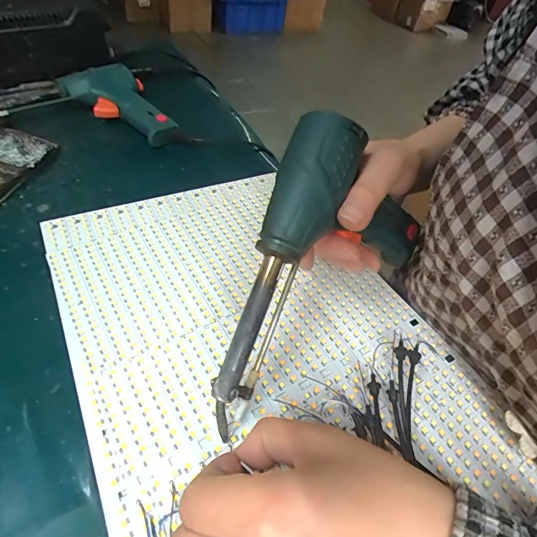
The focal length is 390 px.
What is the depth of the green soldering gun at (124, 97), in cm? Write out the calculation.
Endpoints: (57, 78), (168, 142)
Real span ≈ 15.7 cm
Span in the image = sqrt((168 - 57)^2 + (142 - 78)^2) = 128 px
Depth = focal length * real span / span in the image = 390 * 15.7 / 128 = 47.8 cm
